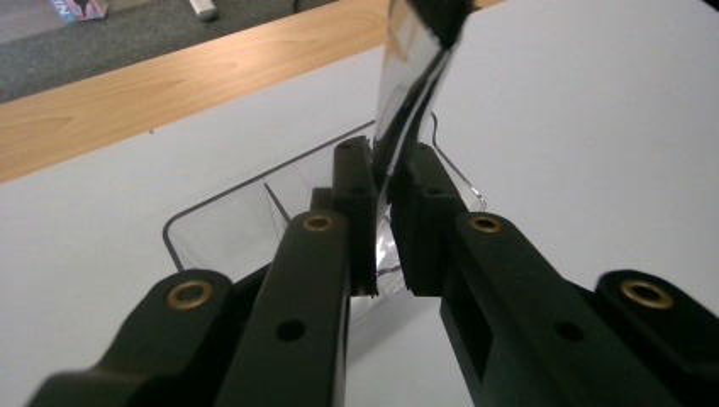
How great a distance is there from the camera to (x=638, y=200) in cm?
28.7

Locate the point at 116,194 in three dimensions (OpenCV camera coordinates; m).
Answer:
(-0.167, -0.007, 0.251)

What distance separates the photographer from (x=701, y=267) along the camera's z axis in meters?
0.264

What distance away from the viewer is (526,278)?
0.210ft

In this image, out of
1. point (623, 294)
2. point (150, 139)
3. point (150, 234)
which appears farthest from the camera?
point (150, 139)

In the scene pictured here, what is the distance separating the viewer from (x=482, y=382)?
0.226ft

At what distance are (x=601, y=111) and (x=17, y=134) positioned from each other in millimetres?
492

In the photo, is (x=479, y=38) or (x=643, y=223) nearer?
(x=643, y=223)

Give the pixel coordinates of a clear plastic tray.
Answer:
(211, 223)

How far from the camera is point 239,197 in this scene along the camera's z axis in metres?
0.152

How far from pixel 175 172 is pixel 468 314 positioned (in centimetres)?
24.5

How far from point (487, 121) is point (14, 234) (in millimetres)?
349

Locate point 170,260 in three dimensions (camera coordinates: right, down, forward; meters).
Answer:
(-0.121, 0.036, 0.234)

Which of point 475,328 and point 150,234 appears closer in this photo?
point 475,328

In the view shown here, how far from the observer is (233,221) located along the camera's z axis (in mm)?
243

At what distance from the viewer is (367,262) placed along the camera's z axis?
90 millimetres

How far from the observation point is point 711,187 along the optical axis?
0.982 feet

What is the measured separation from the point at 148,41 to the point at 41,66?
1.023ft
